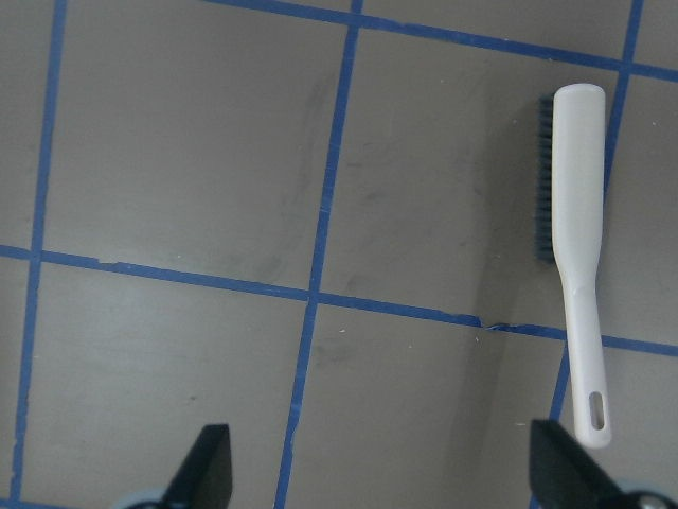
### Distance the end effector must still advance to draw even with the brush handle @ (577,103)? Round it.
22 centimetres along the approach axis.

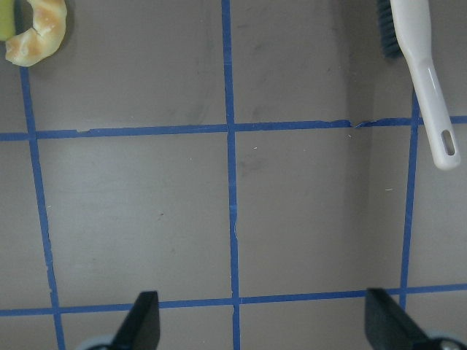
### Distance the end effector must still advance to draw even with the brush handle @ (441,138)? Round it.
20 centimetres along the approach axis.

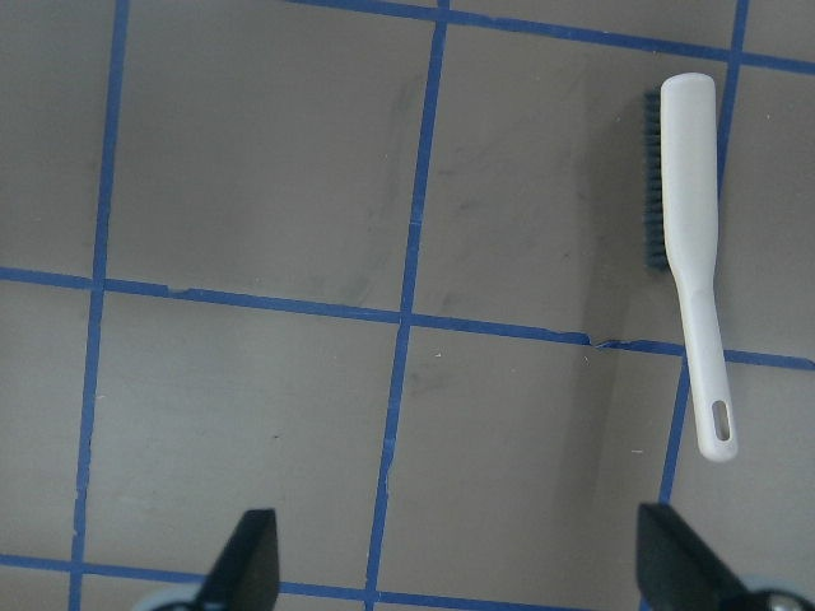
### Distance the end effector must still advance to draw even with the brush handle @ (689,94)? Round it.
27 centimetres along the approach axis.

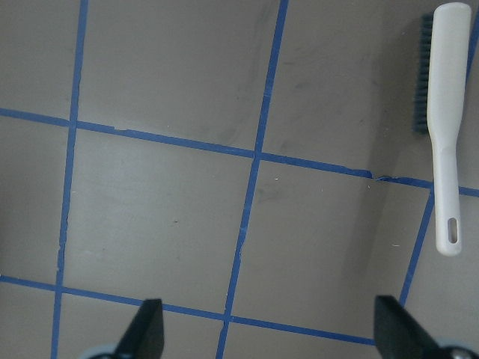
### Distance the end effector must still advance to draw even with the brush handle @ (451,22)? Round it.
23 centimetres along the approach axis.

